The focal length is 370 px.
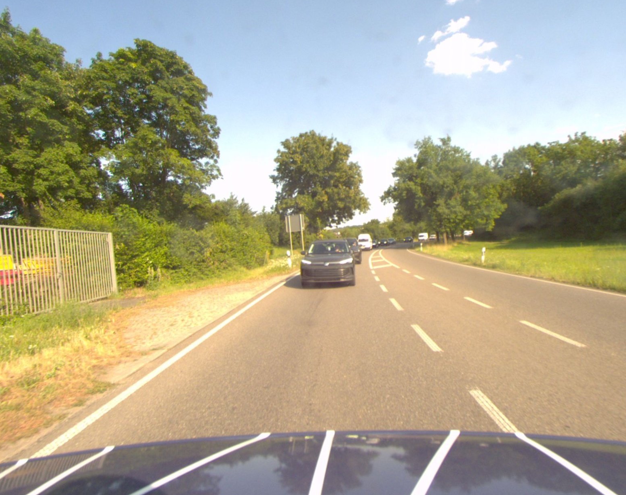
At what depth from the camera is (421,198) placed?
47.3 meters

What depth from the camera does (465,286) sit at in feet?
39.3

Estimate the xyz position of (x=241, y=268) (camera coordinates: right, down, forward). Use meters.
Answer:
(-3.94, 1.18, 20.95)

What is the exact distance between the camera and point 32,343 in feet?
22.4

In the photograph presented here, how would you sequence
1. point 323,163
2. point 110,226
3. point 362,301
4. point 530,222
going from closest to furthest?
point 362,301, point 110,226, point 323,163, point 530,222

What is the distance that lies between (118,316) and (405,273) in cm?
1169

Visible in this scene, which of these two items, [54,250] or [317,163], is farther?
[317,163]

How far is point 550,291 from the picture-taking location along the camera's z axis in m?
10.5

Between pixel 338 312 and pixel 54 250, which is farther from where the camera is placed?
pixel 54 250

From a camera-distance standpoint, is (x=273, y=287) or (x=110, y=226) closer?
(x=273, y=287)

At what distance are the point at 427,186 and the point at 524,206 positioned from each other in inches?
1229

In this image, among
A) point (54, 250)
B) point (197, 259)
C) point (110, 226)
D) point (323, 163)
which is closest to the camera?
point (54, 250)

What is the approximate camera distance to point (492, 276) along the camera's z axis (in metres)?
15.0

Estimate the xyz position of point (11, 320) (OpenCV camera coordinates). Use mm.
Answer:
(-7550, 1823, 9652)

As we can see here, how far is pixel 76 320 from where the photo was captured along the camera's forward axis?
768cm

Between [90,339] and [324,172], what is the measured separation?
40073 millimetres

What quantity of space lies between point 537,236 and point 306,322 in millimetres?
66128

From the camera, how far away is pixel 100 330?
7.86 m

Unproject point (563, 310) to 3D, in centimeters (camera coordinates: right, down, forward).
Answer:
(541, 135, 766)

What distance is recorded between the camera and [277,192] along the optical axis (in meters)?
50.2

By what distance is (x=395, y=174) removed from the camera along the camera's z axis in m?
56.1

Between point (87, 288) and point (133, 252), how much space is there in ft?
6.74

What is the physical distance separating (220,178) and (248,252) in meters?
12.6
